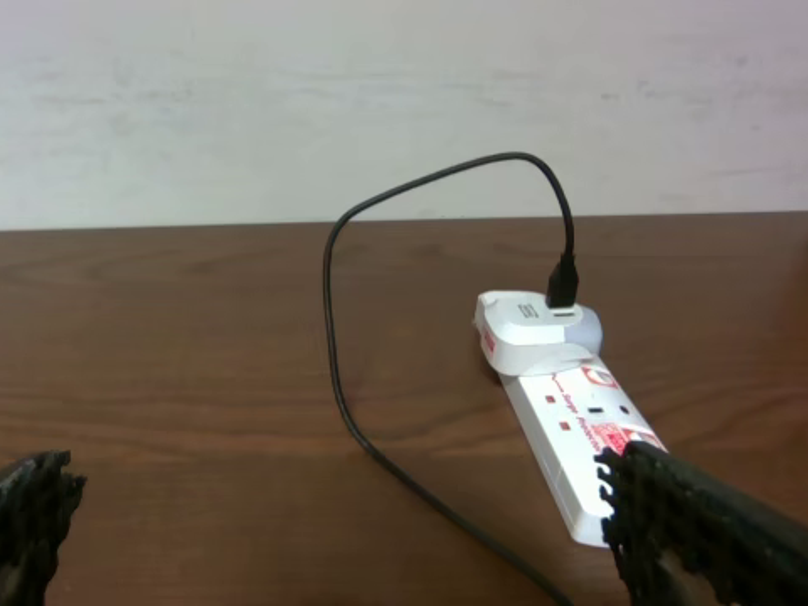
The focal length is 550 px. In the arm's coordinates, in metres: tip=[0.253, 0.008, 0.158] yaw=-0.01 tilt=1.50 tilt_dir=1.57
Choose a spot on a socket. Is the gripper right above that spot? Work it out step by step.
Socket: at (568, 413)
Going straight down, the gripper lands: below the image
Offset right in the image ≈ 0.124 m
Offset up in the image ≈ 0.165 m
Image right, in the arm's axes = (cos(yaw), sin(yaw)) = (cos(-0.01), sin(-0.01)) = (1.000, -0.010)
Image up, in the arm's axes = (-sin(yaw), cos(yaw)) = (0.010, 1.000)
Move = offset right · image right + offset up · image up = 0.124 · (1.000, -0.010) + 0.165 · (0.010, 1.000) = (0.126, 0.164) m
Goal = tip + move = (0.253, 0.008) + (0.126, 0.164) = (0.379, 0.172) m
Distance to move = √(0.126² + 0.164²) = 0.207 m
Lined up (within 0.02 m)? 0.207 ≥ 0.02, so no
